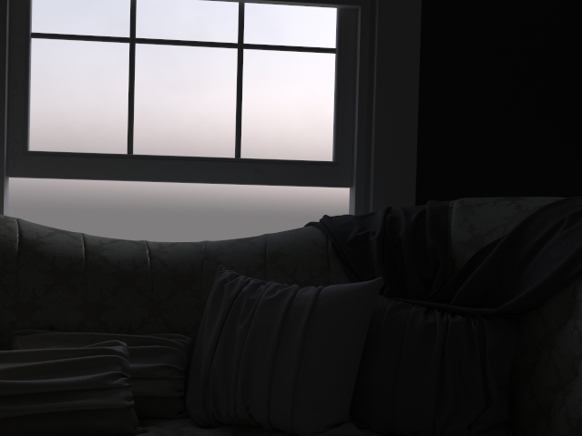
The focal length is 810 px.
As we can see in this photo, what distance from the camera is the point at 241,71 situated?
3239mm

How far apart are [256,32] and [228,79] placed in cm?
22

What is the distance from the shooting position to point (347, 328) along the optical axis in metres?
2.25

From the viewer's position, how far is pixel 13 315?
2425 millimetres

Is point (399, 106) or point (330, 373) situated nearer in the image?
point (330, 373)

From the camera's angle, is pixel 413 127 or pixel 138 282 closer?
pixel 138 282

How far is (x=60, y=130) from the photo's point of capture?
313 cm

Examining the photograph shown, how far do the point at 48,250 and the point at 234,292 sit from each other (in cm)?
63

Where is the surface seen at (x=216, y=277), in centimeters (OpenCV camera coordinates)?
(-23, 18, 251)

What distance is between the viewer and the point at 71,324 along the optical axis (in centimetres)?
246

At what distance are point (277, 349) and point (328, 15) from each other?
1.61m

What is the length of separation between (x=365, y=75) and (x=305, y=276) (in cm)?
102

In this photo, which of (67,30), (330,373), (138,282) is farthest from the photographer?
(67,30)

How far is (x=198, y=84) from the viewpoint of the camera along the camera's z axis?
3220mm

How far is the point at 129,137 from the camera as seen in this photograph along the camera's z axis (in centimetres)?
317

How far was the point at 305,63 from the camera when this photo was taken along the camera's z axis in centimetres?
329

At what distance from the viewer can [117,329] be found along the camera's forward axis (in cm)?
250

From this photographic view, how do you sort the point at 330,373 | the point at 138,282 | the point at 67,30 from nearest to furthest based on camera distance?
the point at 330,373 → the point at 138,282 → the point at 67,30

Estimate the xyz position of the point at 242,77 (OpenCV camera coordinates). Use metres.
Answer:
(-0.19, -0.56, 3.24)

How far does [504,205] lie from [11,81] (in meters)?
1.88

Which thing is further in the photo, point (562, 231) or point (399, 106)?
point (399, 106)

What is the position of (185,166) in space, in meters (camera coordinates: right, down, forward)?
(-0.42, -0.21, 3.19)

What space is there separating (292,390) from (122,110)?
1.50 m
